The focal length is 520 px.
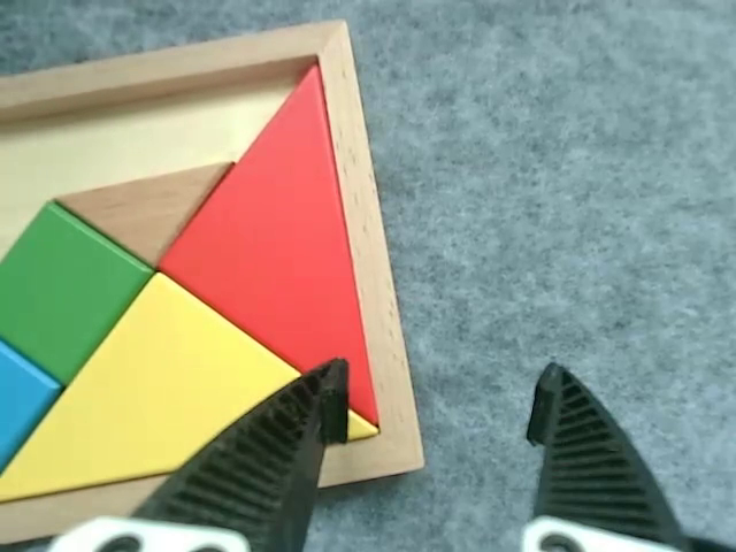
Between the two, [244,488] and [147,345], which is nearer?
[244,488]

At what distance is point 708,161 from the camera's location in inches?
5.82

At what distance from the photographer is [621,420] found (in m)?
0.137

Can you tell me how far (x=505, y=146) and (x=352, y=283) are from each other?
0.060 m

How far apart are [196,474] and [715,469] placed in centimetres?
12.8

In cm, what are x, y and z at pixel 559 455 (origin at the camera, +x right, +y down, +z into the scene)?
(3.1, 3.2, 9.2)

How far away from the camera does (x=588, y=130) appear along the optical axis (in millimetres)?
150

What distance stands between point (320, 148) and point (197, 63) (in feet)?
0.140

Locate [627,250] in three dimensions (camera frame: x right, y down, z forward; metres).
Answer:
(0.068, -0.007, 0.144)

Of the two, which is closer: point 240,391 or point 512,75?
point 240,391

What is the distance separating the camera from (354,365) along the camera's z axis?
130mm

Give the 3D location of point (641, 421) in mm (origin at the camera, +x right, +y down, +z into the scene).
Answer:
(68, 38, 136)

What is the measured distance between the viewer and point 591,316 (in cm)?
14.1

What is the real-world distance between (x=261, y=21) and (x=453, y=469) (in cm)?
13.9

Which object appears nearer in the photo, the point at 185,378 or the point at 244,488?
the point at 244,488

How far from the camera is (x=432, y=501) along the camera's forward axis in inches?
5.25

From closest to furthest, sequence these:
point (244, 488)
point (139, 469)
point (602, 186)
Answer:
point (244, 488)
point (139, 469)
point (602, 186)

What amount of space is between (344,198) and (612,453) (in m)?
0.085

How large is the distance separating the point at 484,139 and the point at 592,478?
0.097 metres

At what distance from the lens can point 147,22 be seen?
6.13 inches

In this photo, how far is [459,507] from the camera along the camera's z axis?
0.437 ft

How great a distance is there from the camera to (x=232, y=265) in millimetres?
134

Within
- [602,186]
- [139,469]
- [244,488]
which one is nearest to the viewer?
[244,488]
